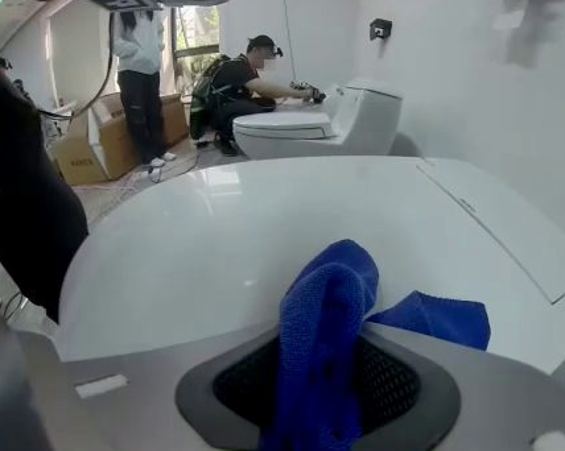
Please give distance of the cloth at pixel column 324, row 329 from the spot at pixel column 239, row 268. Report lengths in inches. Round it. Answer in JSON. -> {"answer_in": 4}
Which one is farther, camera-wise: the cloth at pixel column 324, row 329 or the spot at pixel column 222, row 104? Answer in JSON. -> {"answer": "spot at pixel column 222, row 104"}
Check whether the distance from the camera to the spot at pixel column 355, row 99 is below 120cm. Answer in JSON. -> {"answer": true}
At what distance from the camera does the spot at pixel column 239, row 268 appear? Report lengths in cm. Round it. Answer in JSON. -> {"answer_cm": 18}
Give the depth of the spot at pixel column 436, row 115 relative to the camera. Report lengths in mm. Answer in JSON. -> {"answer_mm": 605}
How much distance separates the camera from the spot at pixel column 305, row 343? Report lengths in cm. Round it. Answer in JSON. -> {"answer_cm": 8}
